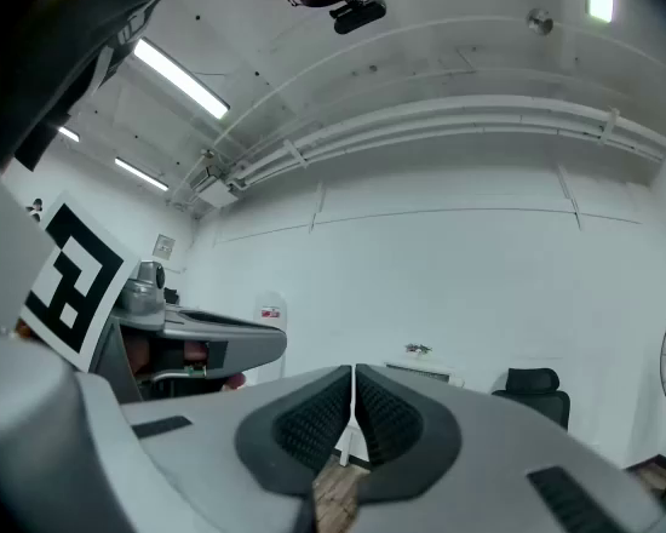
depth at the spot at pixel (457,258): 1.17 m
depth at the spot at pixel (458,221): 1.25 m
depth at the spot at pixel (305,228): 2.19 m
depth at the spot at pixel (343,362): 1.36 m
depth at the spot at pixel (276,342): 0.14 m
